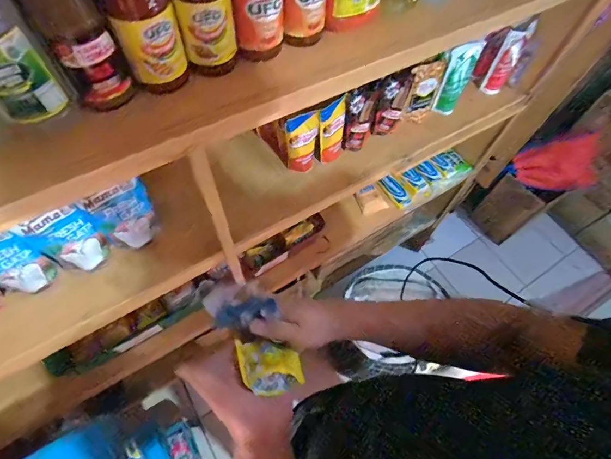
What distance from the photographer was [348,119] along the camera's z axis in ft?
2.244

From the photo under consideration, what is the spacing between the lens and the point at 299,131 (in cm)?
62.1

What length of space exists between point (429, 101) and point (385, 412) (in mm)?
645

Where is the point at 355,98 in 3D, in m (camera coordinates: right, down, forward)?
(0.096, -0.248, 0.652)

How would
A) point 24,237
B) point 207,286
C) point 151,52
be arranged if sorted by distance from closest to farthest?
1. point 151,52
2. point 24,237
3. point 207,286

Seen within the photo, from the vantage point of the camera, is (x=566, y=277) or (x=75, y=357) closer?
(x=75, y=357)

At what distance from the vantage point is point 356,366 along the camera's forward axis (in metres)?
0.448

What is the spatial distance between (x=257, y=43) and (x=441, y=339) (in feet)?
1.420

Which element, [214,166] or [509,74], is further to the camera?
[509,74]

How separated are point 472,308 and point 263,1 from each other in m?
0.427

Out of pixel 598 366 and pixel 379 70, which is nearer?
pixel 598 366

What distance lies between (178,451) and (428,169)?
1.168 m

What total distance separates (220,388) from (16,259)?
0.372 metres

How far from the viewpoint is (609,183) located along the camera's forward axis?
1.708 metres

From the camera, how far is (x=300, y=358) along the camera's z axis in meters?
0.444

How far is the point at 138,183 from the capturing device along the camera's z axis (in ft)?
1.737

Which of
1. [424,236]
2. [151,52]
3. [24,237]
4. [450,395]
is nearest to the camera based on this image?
[151,52]

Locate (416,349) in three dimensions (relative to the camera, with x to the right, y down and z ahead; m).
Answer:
(0.151, 0.163, 0.467)

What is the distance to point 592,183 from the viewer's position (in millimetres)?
1779

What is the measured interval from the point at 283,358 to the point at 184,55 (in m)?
0.366

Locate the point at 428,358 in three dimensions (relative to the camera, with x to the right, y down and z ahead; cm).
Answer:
(16.6, 17.3, 46.1)

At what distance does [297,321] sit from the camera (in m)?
0.454

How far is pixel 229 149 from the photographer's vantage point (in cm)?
68.7
